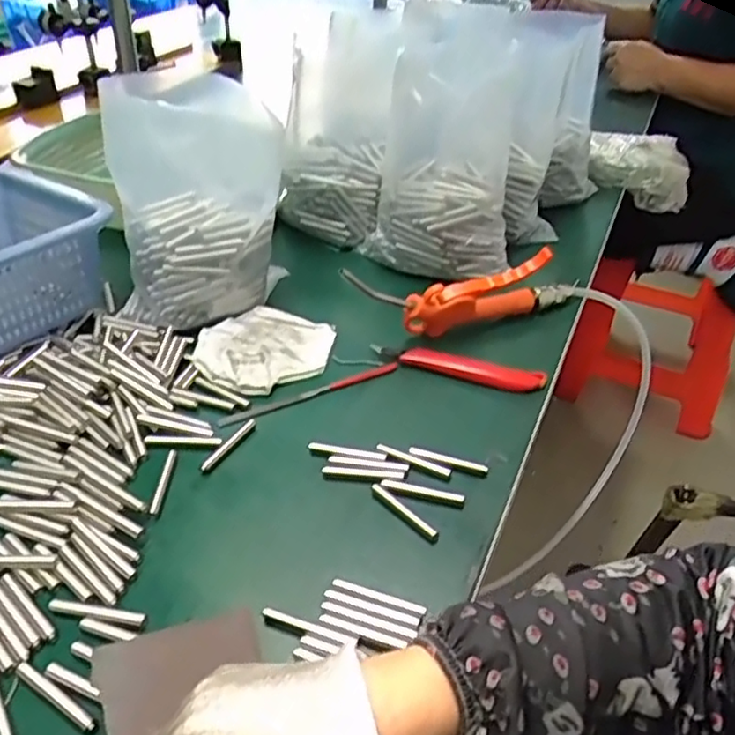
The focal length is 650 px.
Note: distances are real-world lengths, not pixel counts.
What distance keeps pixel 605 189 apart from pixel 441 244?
374mm

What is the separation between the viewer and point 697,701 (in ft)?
0.94

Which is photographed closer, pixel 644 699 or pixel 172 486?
pixel 644 699

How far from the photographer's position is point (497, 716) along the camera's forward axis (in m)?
0.25

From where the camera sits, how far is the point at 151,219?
59.8cm

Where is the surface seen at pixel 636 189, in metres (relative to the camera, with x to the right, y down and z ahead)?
(0.385, -0.255, 0.933)

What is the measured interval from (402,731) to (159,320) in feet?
1.51

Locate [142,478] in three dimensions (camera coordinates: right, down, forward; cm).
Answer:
(-16.1, 7.9, 46.8)

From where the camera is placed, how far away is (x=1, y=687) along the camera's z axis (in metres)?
0.35

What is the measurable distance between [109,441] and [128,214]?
0.708 ft

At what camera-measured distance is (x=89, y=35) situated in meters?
1.13

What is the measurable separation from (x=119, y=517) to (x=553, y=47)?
57.5 cm

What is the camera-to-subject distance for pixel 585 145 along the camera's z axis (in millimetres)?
854

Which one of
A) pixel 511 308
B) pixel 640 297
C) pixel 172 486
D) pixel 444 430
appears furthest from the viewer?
pixel 640 297

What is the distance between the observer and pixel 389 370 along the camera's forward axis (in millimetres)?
576

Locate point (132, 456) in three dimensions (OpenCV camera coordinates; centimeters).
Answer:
(-17.4, 6.6, 48.5)

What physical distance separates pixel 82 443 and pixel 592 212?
661 mm

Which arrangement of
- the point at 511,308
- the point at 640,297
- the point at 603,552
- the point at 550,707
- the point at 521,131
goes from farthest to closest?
the point at 640,297 → the point at 603,552 → the point at 521,131 → the point at 511,308 → the point at 550,707

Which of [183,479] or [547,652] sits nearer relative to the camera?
[547,652]

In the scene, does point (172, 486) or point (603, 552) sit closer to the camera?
point (172, 486)

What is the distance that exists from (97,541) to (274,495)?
0.12 m

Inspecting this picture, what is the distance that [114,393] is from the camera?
0.53 metres

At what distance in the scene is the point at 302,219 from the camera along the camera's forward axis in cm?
75.5
